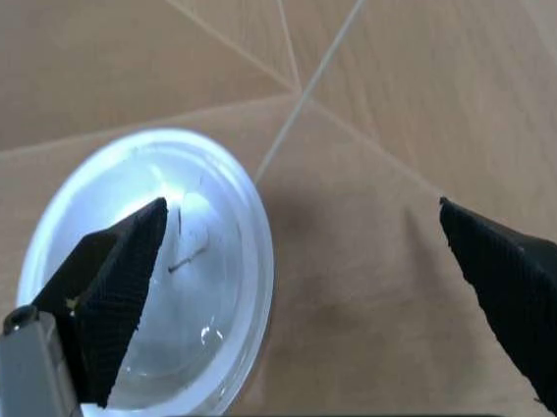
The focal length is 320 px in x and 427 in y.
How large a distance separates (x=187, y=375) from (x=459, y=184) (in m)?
0.140

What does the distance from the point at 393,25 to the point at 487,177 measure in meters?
0.081

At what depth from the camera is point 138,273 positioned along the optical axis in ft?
0.310

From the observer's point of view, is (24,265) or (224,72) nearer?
(24,265)

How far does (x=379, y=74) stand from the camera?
0.172 m

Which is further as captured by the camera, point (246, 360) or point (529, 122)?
point (529, 122)

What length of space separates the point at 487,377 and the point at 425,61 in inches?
4.79

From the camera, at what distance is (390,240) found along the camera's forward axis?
14.5cm

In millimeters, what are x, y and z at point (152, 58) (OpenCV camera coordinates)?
(-69, -62, 169)

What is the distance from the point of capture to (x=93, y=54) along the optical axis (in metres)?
0.168

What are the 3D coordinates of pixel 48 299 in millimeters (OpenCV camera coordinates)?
(-52, 15, 69)

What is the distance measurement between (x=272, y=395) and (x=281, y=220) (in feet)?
0.181

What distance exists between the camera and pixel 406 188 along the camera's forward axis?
0.500ft

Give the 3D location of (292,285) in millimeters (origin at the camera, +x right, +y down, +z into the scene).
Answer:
(6, 25, 137)

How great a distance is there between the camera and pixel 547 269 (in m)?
0.079

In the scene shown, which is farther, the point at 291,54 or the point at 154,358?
the point at 291,54

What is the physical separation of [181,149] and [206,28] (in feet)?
0.223

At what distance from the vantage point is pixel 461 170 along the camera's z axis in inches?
6.17

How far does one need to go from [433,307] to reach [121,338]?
4.76 inches

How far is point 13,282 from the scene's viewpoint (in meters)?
0.131

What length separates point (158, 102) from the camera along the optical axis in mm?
161
